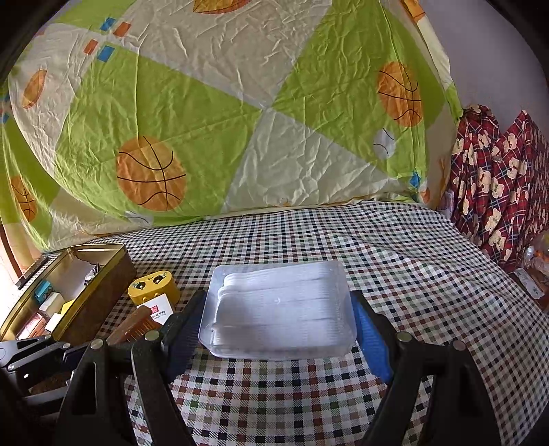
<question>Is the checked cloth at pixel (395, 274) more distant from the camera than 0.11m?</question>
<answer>yep</answer>
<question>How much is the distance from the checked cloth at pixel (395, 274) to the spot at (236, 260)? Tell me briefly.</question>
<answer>roughly 0.22m</answer>
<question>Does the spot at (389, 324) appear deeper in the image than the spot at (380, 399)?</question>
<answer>nope</answer>
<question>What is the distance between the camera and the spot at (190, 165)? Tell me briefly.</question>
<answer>Roughly 0.35m.</answer>
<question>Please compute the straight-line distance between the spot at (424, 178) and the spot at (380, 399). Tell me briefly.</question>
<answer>Close to 0.48m.</answer>
